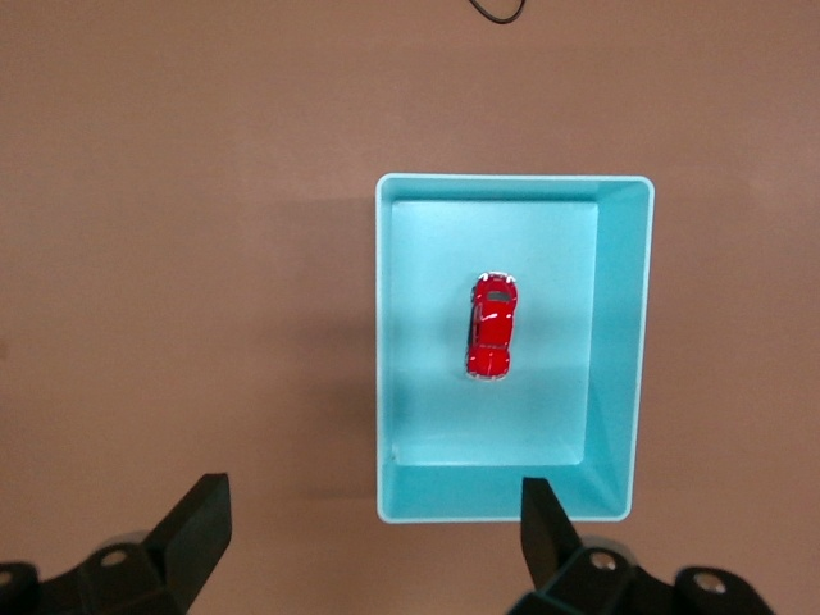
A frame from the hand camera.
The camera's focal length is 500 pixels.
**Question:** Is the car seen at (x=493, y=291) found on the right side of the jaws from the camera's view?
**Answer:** Yes

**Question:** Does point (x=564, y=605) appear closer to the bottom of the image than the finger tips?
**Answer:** Yes.

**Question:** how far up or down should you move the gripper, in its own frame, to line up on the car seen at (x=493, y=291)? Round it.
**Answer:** Move 4 cm up.

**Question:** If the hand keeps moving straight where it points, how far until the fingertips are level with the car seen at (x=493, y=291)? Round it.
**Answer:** About 36 cm along the axis.

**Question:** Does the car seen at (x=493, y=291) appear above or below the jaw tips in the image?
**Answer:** The car seen at (x=493, y=291) appears above the jaw tips in the image.

